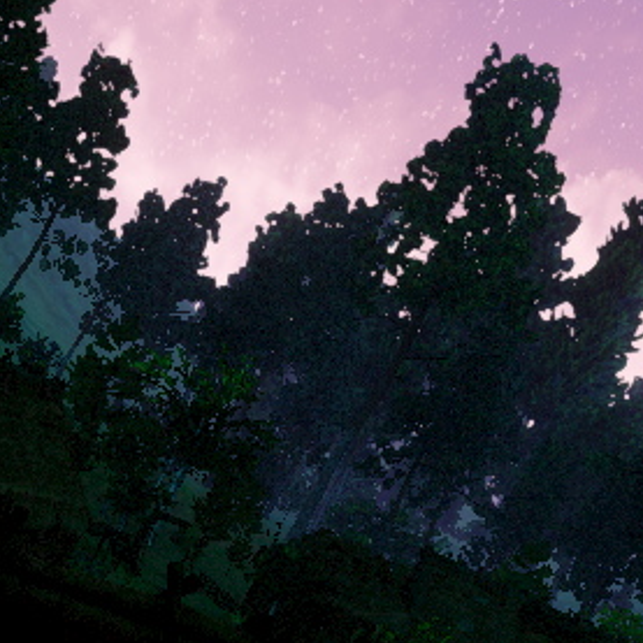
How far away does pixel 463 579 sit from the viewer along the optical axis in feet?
150

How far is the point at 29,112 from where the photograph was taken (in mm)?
64658

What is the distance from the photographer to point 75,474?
2719 cm

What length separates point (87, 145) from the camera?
69.9 m

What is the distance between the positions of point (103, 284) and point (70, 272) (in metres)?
3.49

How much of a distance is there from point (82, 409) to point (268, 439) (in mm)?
15365

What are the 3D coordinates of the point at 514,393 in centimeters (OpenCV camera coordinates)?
(1988, 848, 8526)

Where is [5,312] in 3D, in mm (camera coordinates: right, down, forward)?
(-26656, -908, 60307)

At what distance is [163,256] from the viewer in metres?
80.7

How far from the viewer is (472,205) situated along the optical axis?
259ft

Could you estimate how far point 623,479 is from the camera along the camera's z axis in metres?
80.9

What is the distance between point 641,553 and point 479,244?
33730mm

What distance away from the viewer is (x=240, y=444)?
50.0 metres

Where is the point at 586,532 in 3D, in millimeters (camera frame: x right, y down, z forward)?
(25986, 21784, 78413)

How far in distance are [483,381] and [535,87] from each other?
29.2m

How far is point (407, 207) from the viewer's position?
79906 millimetres
